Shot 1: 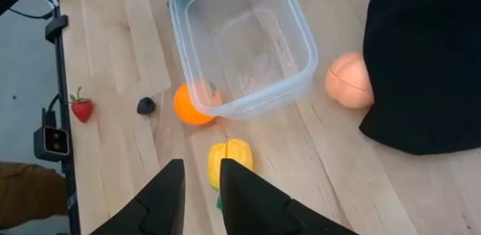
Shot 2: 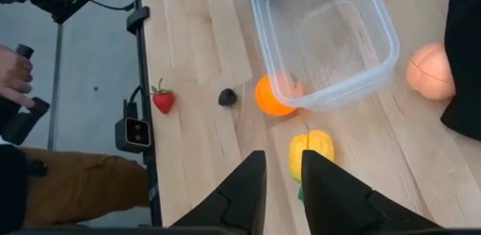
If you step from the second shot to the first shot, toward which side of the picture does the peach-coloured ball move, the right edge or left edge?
Left edge.
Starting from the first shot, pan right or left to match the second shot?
Left.
